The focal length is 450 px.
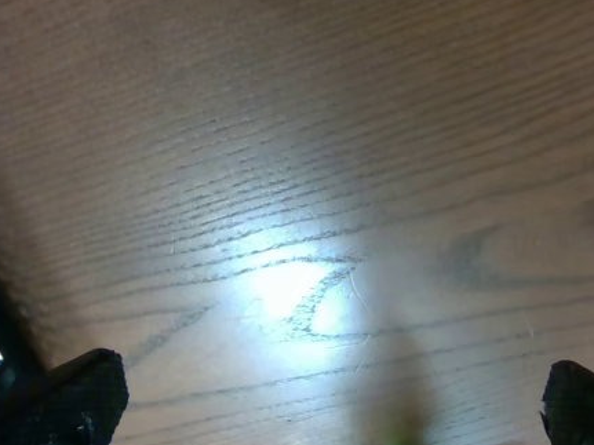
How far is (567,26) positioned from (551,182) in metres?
0.072

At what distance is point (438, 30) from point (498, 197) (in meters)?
0.087

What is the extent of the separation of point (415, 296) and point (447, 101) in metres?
0.107

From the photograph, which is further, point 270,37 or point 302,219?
point 302,219

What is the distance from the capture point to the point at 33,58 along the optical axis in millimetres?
206

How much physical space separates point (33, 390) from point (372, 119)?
0.558ft

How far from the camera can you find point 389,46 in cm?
19.5

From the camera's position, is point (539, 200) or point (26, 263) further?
point (26, 263)

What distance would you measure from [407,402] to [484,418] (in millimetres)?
54

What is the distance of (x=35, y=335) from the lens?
0.873 feet

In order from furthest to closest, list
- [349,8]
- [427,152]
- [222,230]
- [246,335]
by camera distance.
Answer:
1. [246,335]
2. [222,230]
3. [427,152]
4. [349,8]

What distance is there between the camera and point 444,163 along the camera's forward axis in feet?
0.705

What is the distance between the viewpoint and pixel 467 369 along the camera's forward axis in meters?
0.264

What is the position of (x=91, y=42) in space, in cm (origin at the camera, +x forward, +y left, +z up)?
(20.1, 8.9, 7.9)

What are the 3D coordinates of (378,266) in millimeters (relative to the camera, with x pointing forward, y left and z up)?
(239, -44, -24)

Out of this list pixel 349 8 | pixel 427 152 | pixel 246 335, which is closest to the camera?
pixel 349 8

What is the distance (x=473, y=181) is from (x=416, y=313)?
0.082m

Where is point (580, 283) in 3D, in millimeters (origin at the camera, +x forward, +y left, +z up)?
(237, -159, -34)

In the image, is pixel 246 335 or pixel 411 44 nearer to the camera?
pixel 411 44

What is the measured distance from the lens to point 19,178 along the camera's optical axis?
22.8cm

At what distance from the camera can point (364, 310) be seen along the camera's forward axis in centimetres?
25.1

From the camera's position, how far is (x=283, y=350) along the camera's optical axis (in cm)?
26.4

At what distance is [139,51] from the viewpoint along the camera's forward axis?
202 millimetres
